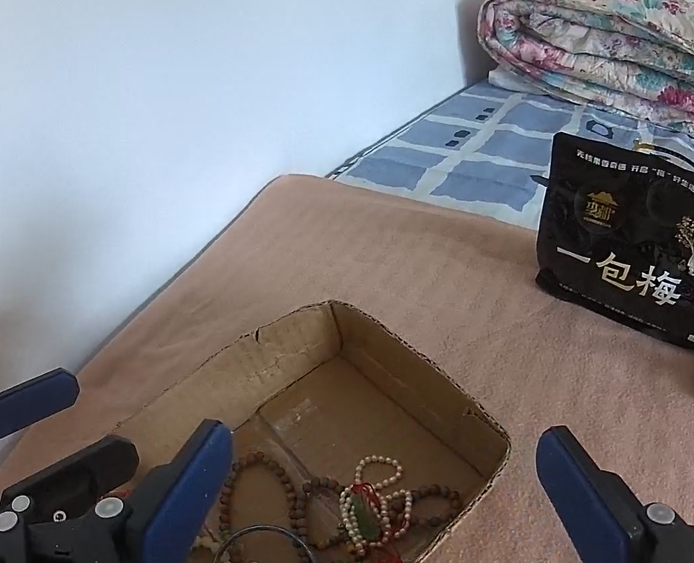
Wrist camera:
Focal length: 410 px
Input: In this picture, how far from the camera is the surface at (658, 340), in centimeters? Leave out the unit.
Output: 28.1
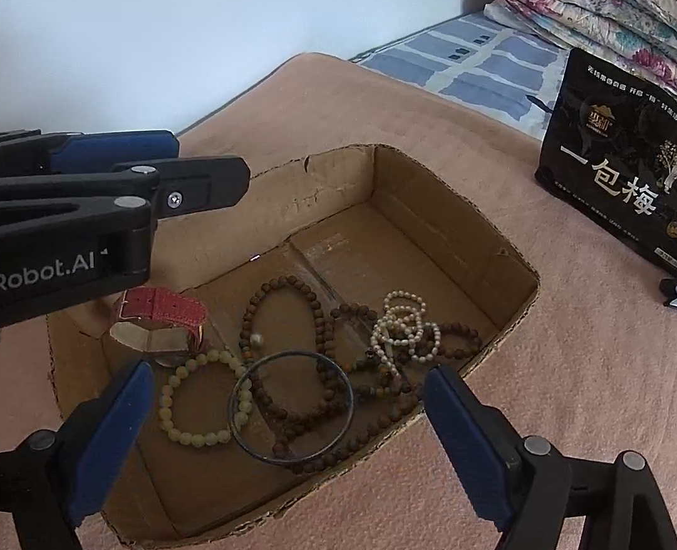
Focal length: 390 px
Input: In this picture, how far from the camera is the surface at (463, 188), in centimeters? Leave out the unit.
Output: 34.6
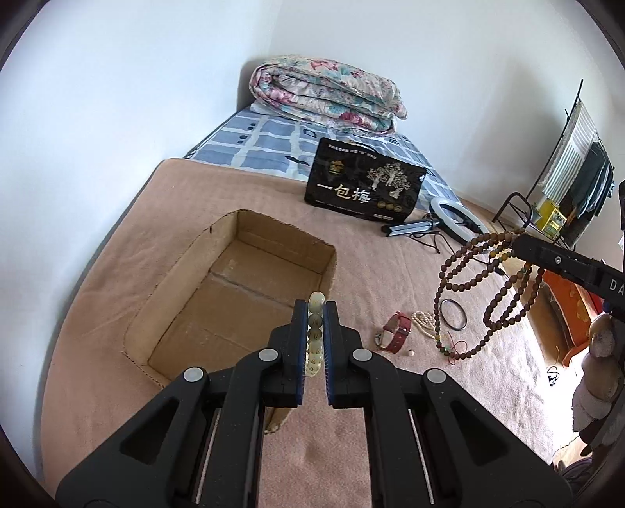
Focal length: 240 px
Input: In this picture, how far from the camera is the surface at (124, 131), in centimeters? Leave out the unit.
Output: 28.9
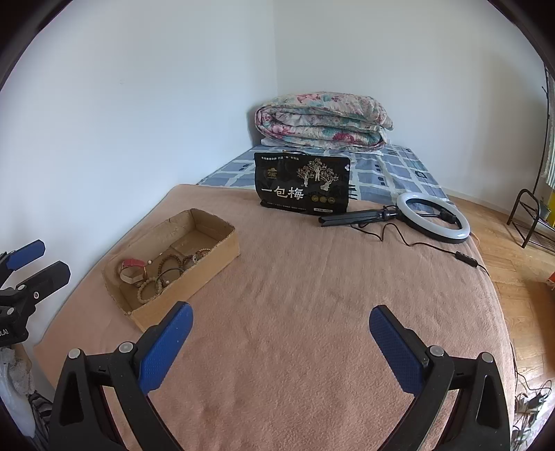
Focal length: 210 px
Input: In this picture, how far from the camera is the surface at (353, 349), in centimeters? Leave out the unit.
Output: 26.1
